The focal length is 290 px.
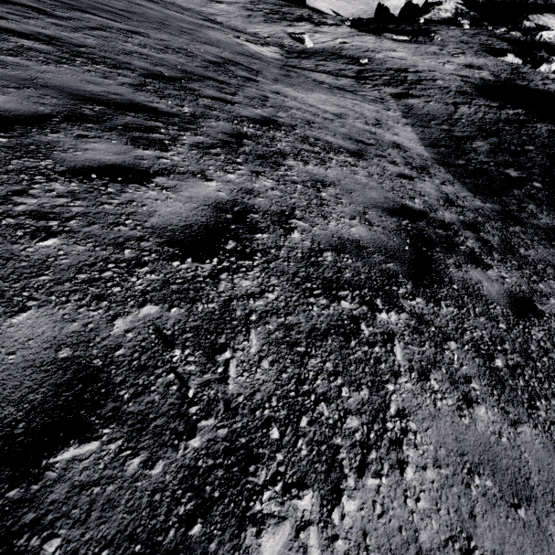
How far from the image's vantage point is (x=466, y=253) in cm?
386

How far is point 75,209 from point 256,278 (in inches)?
49.7

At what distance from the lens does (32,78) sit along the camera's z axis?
3.49 meters

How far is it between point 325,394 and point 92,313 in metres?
1.19

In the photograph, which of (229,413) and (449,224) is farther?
(449,224)

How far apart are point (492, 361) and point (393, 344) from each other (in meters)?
0.83

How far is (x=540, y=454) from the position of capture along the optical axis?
1.57 meters

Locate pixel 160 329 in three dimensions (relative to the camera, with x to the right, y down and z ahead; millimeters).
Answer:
(-573, 256, 1428)

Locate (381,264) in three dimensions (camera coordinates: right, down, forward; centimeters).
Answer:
(99, -12, 278)

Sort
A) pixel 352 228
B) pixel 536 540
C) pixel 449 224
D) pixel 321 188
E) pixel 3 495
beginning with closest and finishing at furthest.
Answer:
pixel 3 495
pixel 536 540
pixel 352 228
pixel 321 188
pixel 449 224

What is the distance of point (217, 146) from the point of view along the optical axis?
12.0ft

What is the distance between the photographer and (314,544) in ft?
3.19

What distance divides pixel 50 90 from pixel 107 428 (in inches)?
161

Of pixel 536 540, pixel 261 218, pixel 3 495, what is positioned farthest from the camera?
pixel 261 218

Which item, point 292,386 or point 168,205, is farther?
point 168,205

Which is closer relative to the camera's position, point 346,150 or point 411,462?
point 411,462

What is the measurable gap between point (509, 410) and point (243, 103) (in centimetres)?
652

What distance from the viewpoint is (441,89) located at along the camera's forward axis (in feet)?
59.8

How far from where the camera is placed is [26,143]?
2354 millimetres

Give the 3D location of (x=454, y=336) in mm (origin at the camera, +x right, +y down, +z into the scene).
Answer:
(1340, 444, 2207)

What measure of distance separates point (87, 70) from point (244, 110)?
2545mm

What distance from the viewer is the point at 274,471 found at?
3.62 feet

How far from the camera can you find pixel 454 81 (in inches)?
815
